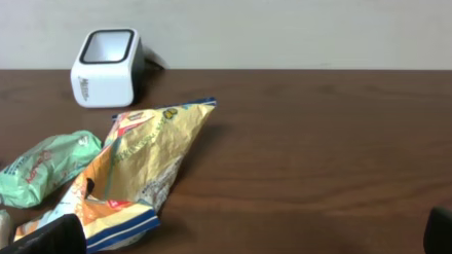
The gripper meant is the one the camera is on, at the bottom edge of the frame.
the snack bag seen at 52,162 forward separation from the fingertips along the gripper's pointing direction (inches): 8.7
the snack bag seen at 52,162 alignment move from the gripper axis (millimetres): 205 left, 110 down
